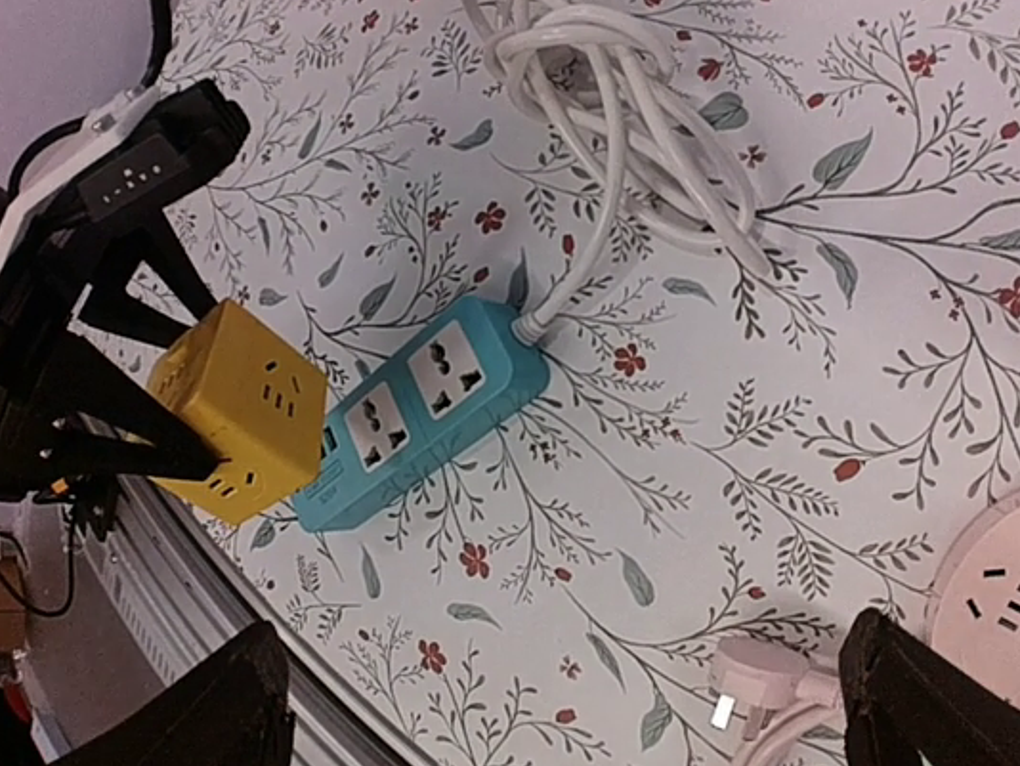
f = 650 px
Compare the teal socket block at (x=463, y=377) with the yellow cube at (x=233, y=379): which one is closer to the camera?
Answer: the yellow cube
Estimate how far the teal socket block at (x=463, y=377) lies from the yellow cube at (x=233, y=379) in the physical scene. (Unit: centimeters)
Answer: approx. 10.0cm
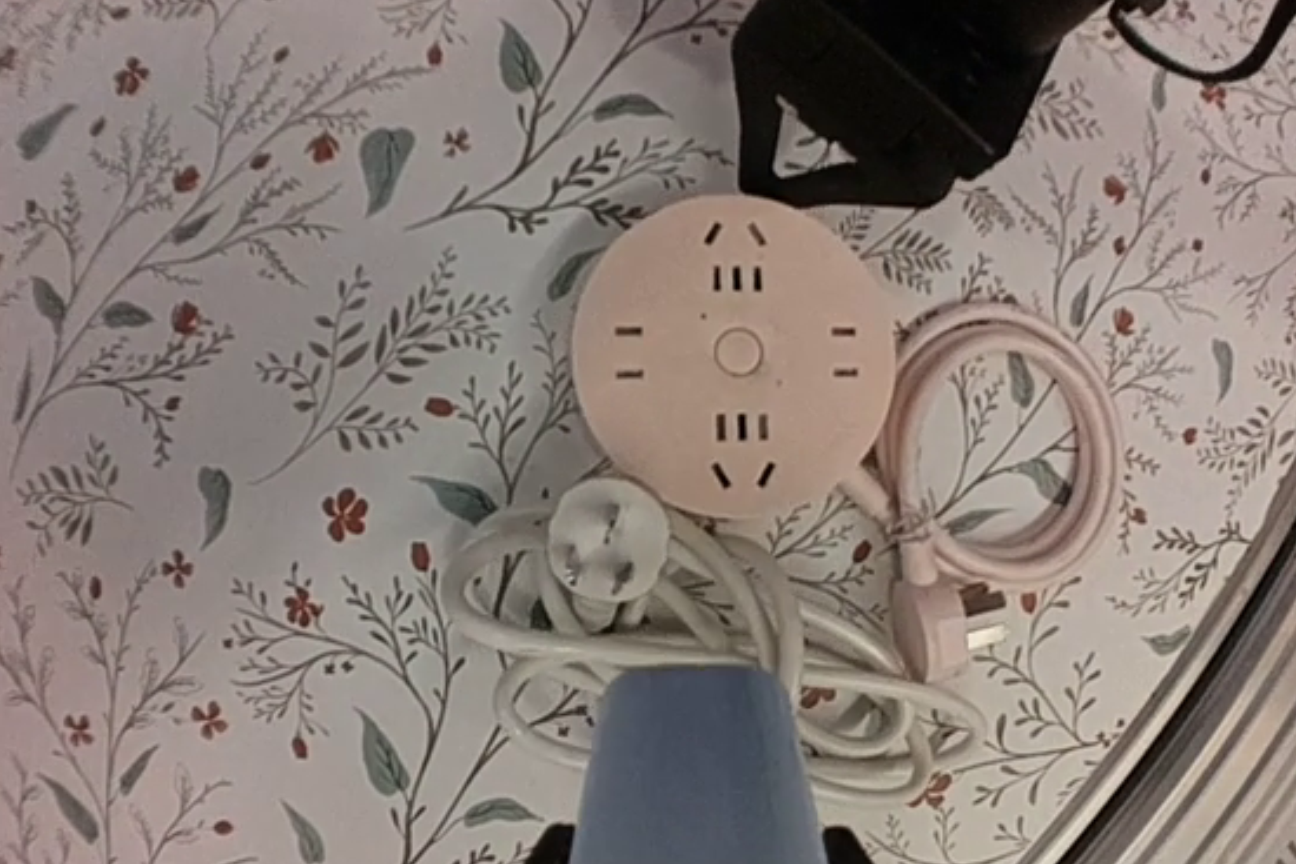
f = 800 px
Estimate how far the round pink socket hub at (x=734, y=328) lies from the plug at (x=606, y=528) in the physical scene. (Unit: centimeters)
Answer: approx. 7.1cm
